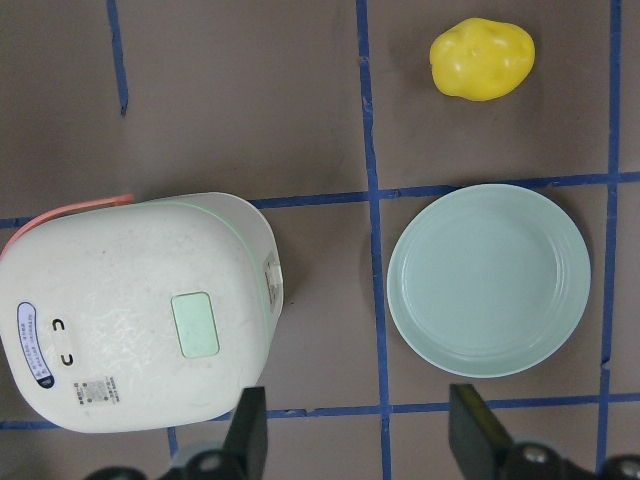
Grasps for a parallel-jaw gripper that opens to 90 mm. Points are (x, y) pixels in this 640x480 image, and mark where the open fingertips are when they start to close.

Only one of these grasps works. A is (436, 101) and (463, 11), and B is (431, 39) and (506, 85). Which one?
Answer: A

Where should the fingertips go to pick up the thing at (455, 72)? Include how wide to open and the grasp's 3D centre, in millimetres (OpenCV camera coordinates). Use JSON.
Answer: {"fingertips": [[467, 112], [487, 12]], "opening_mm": 90, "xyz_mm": [140, -161, 429]}

